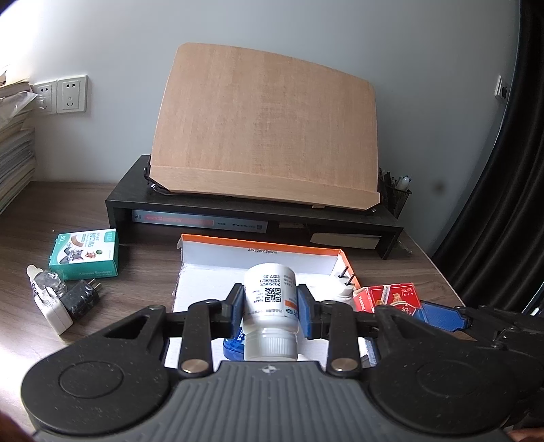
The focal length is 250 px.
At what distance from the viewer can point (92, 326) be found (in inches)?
8.76

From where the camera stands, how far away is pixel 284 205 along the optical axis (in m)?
0.381

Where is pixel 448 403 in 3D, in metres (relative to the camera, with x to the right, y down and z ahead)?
(0.042, 0.041, 0.039)

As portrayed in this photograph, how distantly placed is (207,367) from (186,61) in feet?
1.476

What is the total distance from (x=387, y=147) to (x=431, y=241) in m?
0.452

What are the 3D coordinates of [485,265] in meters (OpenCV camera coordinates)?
(0.654, 0.102, 0.564)

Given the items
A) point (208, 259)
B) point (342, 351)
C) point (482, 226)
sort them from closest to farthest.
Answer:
point (342, 351), point (208, 259), point (482, 226)

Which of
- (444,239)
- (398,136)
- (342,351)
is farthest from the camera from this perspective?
(444,239)

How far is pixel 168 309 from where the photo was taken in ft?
0.903

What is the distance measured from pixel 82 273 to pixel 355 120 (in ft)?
1.655

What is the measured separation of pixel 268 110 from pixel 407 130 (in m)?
0.387

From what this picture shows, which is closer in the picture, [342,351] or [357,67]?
[342,351]

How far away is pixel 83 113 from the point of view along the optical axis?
39.1 centimetres

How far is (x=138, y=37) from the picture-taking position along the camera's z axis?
1.097ft

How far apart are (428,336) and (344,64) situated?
54.0 cm

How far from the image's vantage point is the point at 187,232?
40.6cm

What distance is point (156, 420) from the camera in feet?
0.130

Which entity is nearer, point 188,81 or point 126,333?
point 126,333

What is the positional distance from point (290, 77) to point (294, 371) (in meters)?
0.453

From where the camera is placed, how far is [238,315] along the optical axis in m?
0.113

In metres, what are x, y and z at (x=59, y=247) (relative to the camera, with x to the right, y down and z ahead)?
(-0.294, 0.021, 0.262)

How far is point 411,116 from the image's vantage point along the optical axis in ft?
1.696

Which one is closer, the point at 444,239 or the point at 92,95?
the point at 92,95
